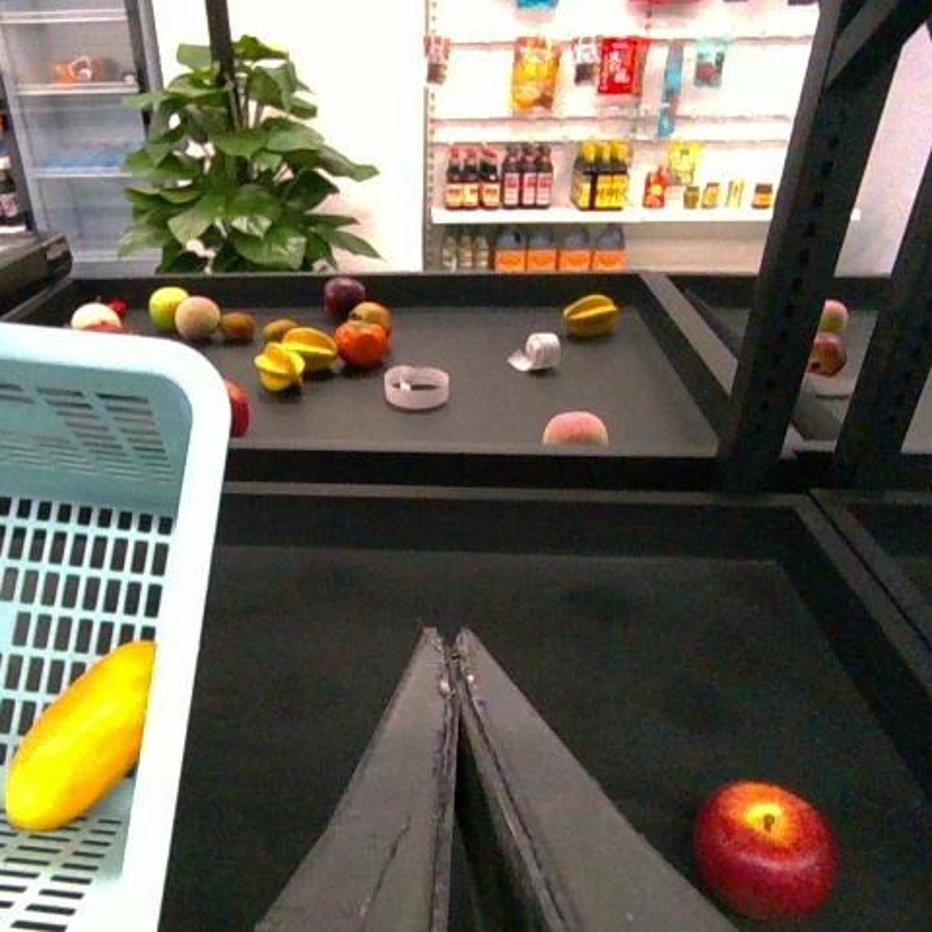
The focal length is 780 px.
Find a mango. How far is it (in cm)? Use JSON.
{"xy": [84, 740], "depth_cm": 42.0}
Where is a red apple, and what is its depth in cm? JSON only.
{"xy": [765, 847], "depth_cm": 47.4}
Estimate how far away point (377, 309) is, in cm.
131.3
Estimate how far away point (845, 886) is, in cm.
50.3
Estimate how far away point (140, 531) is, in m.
0.544
